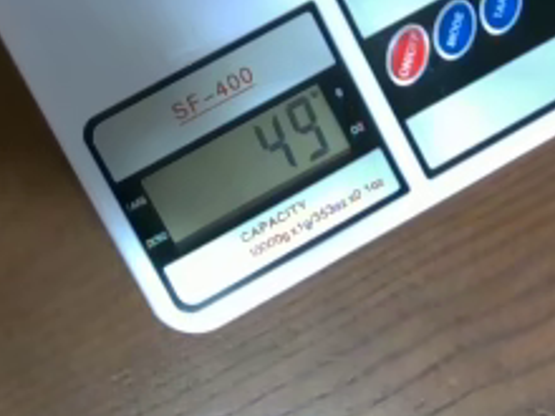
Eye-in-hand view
the depth at the surface at <152, 39>? (in millimetres) Answer: It's roughly 208 mm from the lens.
Distance of the surface at <180, 260> from the lens? (in millimetres) Answer: Maybe 210 mm.
How far is the surface at <266, 293> from where the picture was taken? (in millimetres) Answer: I'd say 217 mm.
Camera distance of the surface at <49, 326>? (in millimetres) Answer: Roughly 212 mm from the viewpoint.
